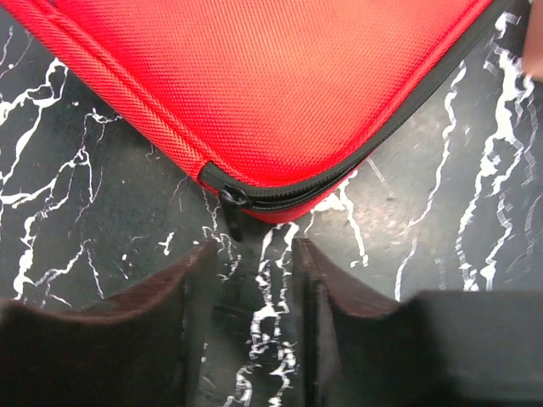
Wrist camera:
The estimated depth of the spot at [33, 211] from the camera is 235 millimetres.
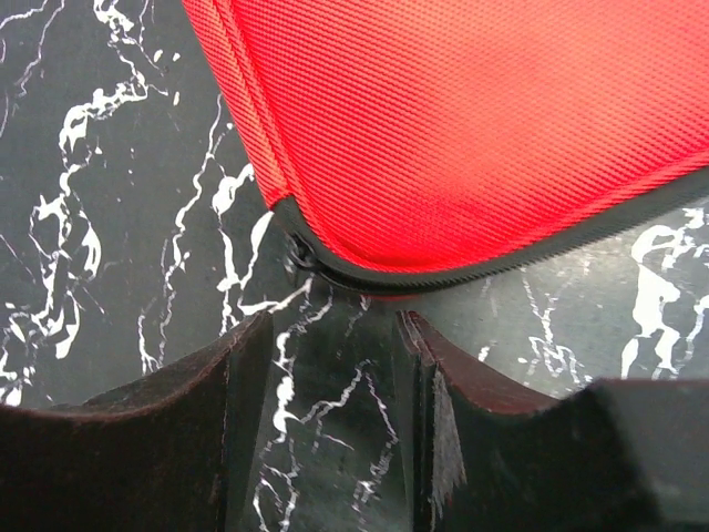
The estimated depth of the spot at [356, 40] from the camera is 129 millimetres.
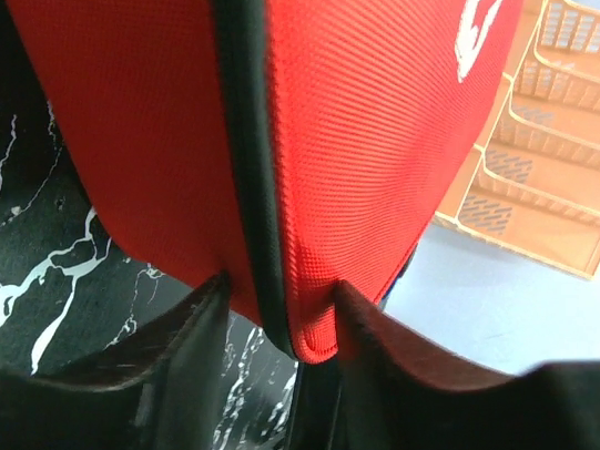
The estimated depth of the spot at [570, 38] from the camera is 643 millimetres.
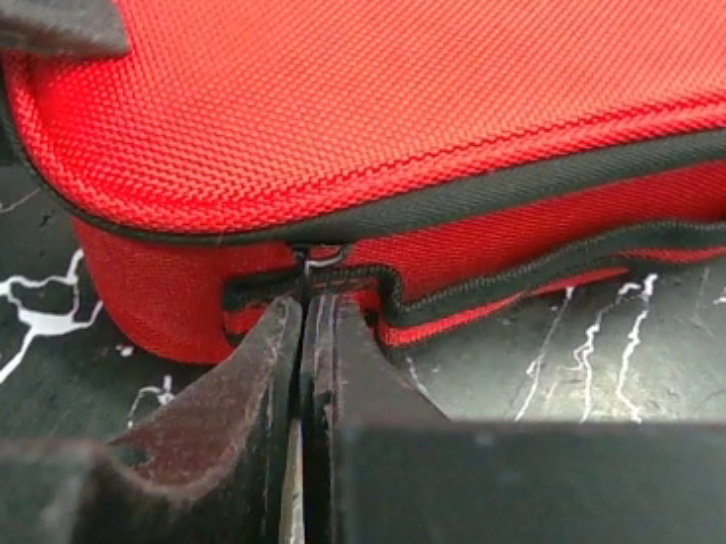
The estimated depth of the spot at [681, 309] from the camera is 250 millimetres.
